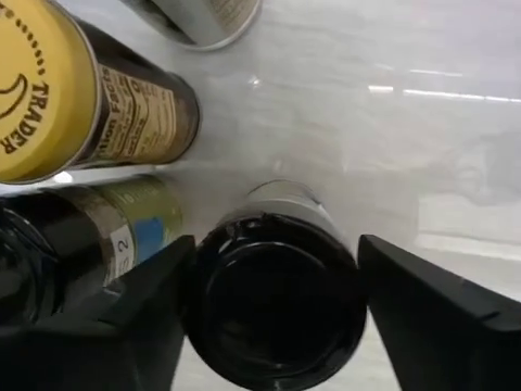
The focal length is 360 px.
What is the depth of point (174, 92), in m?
0.15
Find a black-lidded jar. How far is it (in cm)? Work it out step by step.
Location: (277, 305)
Endpoints: (193, 343), (347, 250)
Apparent size = sqrt((347 - 193)**2 + (343 - 250)**2) = 180 px
True size ~ 4.3 cm
Distance from the camera = focal length * true size / apparent size = 360 * 4.3 / 180 = 8.6 cm
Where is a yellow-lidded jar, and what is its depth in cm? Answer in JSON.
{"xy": [16, 109], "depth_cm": 8.3}
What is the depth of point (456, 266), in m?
0.18
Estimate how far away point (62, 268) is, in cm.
9.3
